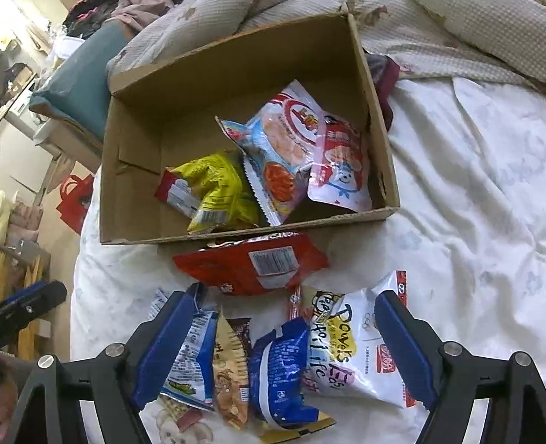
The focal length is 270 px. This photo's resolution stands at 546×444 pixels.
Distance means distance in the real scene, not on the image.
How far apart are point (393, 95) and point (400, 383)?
1.004 ft

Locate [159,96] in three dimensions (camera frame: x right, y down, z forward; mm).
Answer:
(-141, -154, 289)

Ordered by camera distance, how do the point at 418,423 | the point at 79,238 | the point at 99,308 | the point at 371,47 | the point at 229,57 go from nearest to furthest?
the point at 418,423, the point at 229,57, the point at 99,308, the point at 371,47, the point at 79,238

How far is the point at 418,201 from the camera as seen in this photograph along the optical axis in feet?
0.782

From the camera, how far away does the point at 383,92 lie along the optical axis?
254mm

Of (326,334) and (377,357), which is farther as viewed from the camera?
(326,334)

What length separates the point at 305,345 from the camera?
0.607 feet

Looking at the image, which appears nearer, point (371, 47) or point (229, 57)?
point (229, 57)

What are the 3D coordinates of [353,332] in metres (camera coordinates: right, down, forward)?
(0.057, 0.080, 0.177)

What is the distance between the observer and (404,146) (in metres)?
0.261

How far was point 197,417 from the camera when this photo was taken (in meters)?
0.212

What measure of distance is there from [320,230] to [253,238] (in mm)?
98

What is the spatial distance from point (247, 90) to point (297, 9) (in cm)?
26.5

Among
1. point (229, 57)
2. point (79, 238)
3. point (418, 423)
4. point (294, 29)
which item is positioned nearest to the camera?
point (418, 423)

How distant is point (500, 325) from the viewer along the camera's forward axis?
5.85 inches

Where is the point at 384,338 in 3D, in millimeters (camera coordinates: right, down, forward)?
(45, 47, 96)

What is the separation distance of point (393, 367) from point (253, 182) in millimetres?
191

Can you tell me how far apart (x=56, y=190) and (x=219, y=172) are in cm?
234.7

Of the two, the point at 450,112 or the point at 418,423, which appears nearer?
the point at 418,423

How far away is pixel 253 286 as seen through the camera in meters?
0.201

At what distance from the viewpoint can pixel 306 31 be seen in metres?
0.206

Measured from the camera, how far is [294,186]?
234mm

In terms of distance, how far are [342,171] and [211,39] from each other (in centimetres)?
39.1
